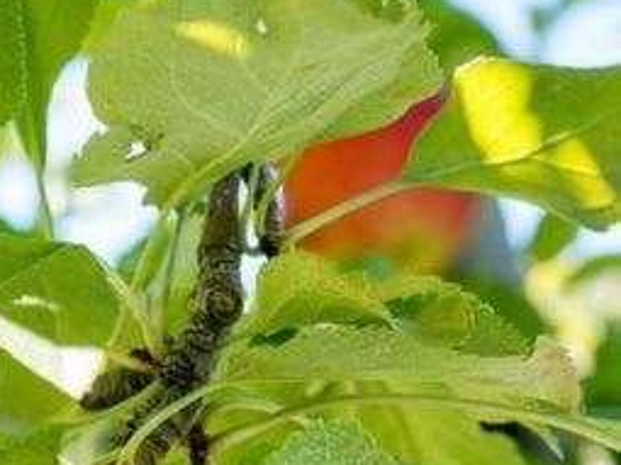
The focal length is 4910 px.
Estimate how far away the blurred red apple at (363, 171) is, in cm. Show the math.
Edge pixels: (282, 198), (479, 198)
Physical span ≈ 5.0 cm
Apparent span = 479 - 282 = 197 px
Depth = focal length * physical span / apparent span = 4910 * 5.0 / 197 = 124.6 cm
